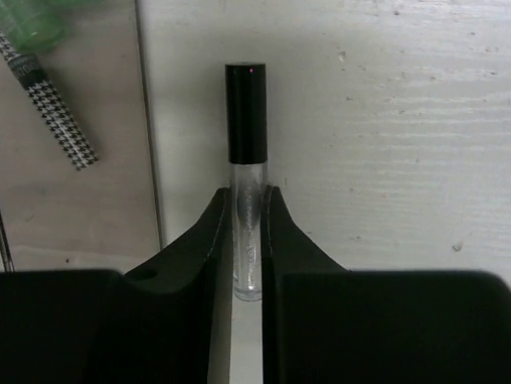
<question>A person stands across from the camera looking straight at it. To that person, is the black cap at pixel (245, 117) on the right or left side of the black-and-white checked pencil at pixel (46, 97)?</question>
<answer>left</answer>
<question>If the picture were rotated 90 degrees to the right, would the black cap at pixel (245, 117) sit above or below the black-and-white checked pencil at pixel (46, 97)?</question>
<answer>below</answer>
